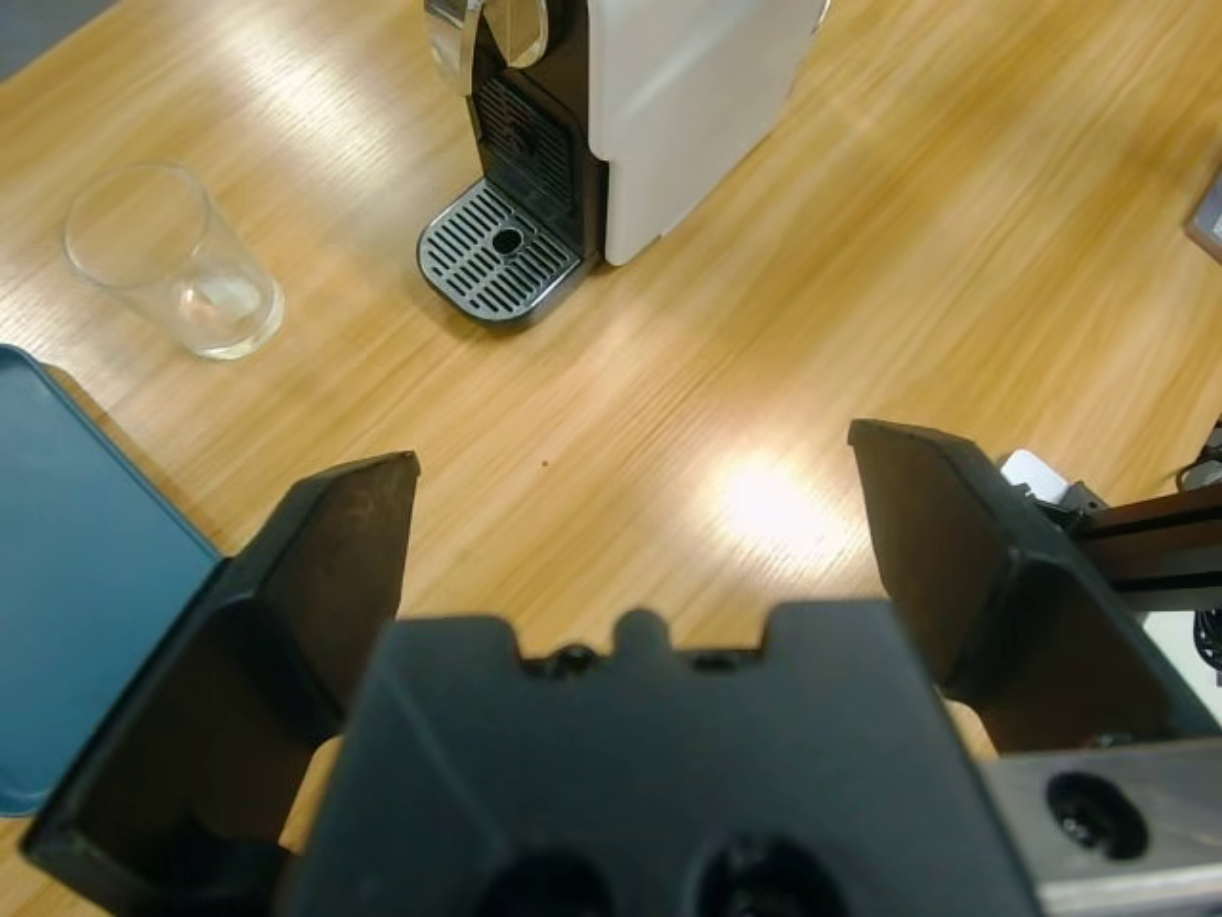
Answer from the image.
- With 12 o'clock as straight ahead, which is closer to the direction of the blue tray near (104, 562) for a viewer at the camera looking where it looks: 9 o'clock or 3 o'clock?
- 9 o'clock
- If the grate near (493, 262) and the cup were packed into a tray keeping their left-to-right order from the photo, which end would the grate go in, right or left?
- right
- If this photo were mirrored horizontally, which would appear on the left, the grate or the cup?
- the grate
